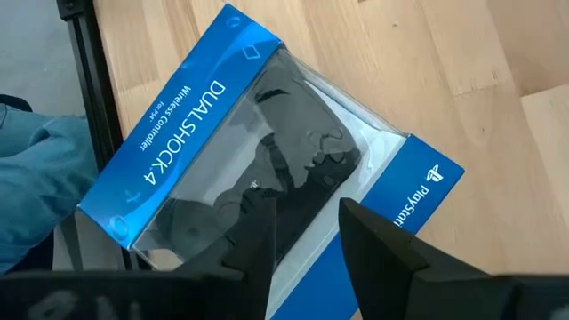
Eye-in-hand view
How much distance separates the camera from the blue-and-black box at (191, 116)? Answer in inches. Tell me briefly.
The depth of the blue-and-black box at (191, 116) is 7.4 inches.

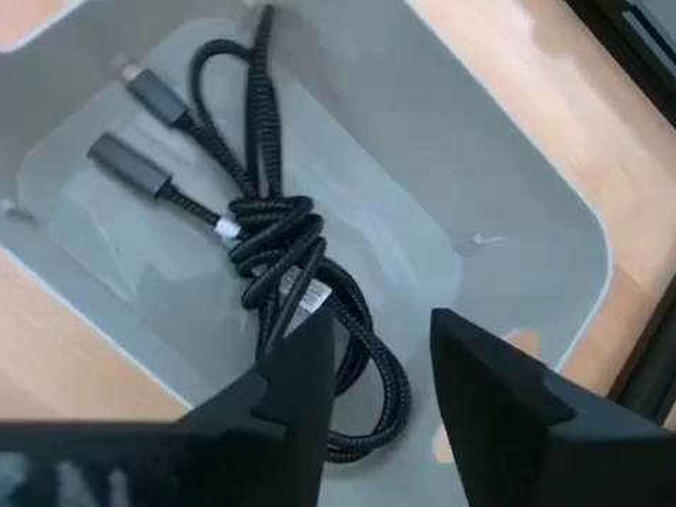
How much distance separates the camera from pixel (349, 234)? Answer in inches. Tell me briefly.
The depth of pixel (349, 234) is 8.6 inches.

